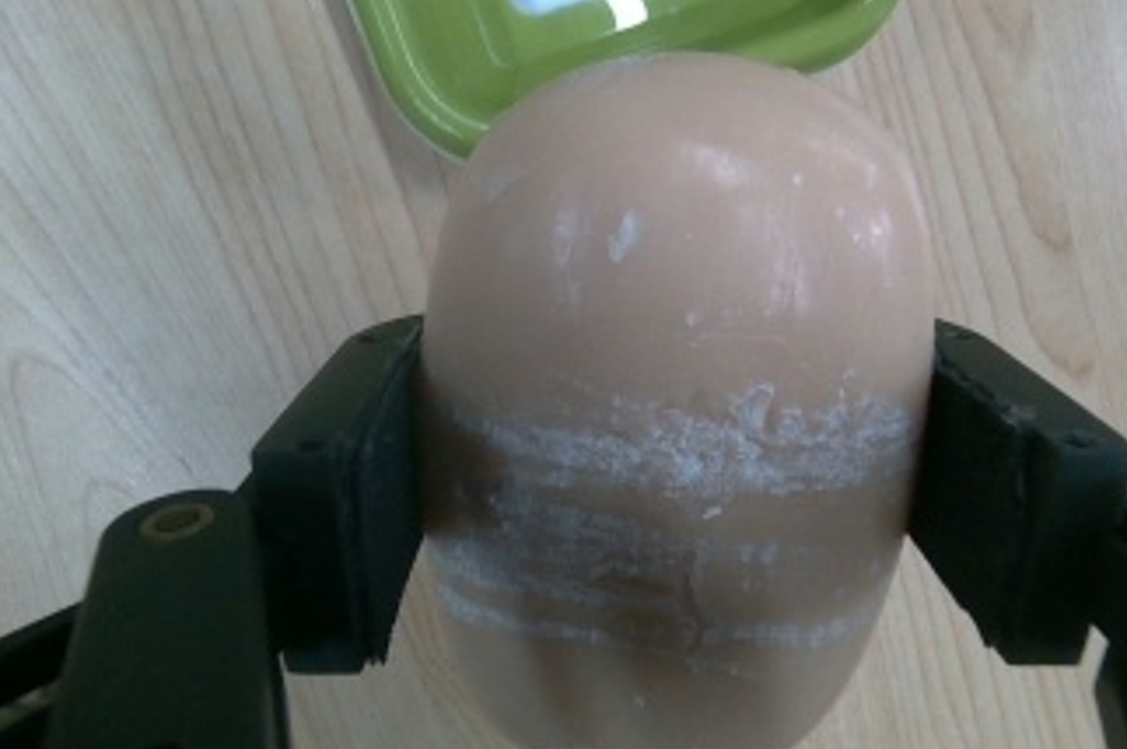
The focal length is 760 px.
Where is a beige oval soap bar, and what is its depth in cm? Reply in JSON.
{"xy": [673, 355], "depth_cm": 6.5}
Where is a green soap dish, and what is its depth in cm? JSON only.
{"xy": [495, 5], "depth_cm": 14.1}
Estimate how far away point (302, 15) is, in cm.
14.4
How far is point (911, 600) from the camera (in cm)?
19.5
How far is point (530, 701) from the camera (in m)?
0.08
